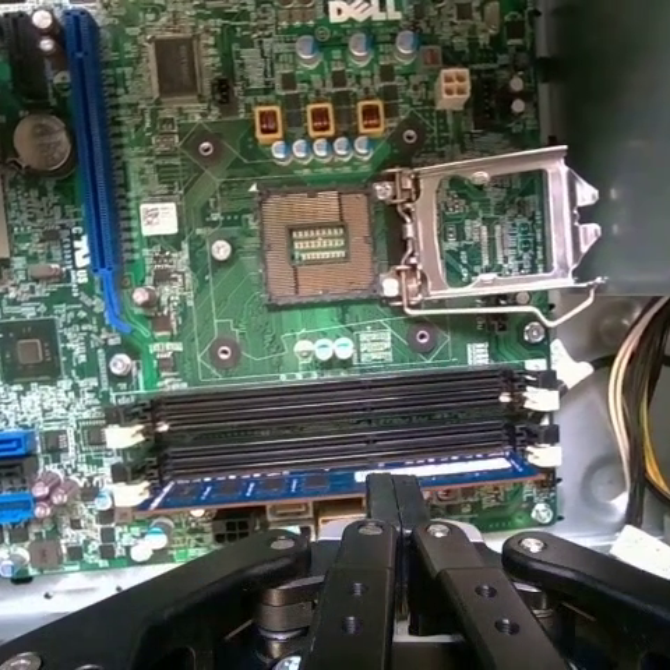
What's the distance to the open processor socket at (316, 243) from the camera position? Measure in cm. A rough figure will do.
20 cm
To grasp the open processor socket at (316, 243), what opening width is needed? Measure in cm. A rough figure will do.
4 cm
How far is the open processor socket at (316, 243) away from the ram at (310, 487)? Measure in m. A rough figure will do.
0.09 m
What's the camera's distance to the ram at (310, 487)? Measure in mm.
192 mm
